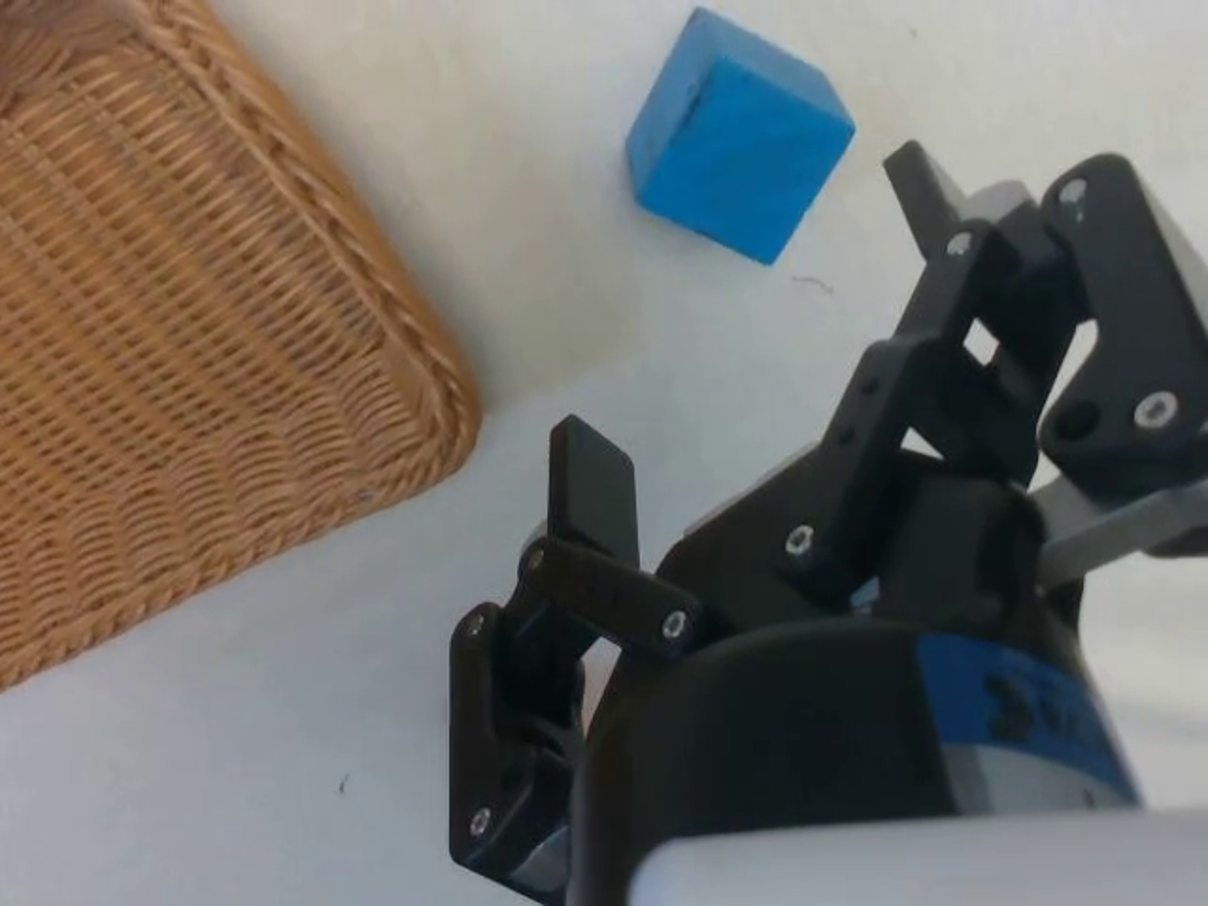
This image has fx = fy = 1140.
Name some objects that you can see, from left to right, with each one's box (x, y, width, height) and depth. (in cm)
brown wicker basket: [0, 0, 479, 687]; 40.9 cm
blue cube: [627, 9, 228, 255]; 33.3 cm

